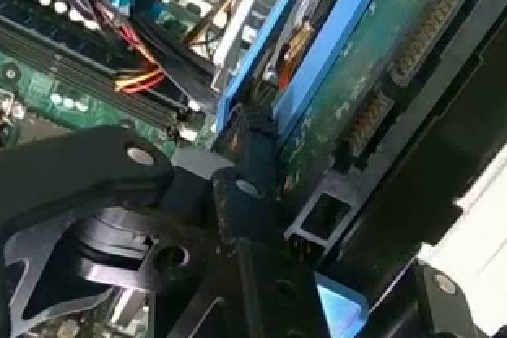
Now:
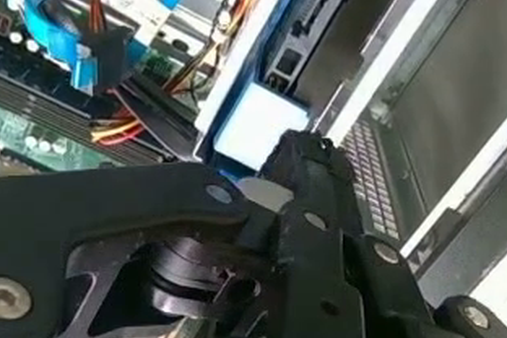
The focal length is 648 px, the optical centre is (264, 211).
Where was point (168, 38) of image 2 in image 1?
[182, 2]
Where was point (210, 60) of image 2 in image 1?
[220, 19]
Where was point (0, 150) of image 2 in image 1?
[27, 107]
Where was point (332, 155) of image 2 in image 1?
moved
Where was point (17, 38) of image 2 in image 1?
[46, 0]
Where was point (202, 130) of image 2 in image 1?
[219, 63]
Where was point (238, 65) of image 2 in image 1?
[251, 3]
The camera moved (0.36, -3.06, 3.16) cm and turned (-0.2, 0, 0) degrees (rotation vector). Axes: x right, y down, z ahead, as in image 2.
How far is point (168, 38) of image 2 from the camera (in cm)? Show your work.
Match in image 1: (182, 2)
Lens distortion: small
With the camera's turn undone = (182, 2) rotated by (0.2, 0, 0) degrees = (182, -1)
Disparity in y = -1 - 38 = -39 px
Pixels from centre = -1 - 211 = -212 px
Depth = (focal length · move down - pixels from centre · move ahead) / disparity = (648 · (-3.06) - (-212) · 3.16) / (-39) = (-1982.88 - (-669.92)) / (-39) = -1312.96 / (-39) = 33.7 cm
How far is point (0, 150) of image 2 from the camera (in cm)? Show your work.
Match in image 1: (27, 107)
Lens distortion: small
With the camera's turn undone = (27, 107) rotated by (0.2, 0, 0) degrees = (27, 105)
Disparity in y = 105 - 150 = -45 px
Pixels from centre = 105 - 211 = -106 px
Depth = (focal length · move down - pixels from centre · move ahead) / disparity = (648 · (-3.06) - (-106) · 3.16) / (-45) = (-1982.88 - (-334.96)) / (-45) = -1647.92 / (-45) = 36.6 cm
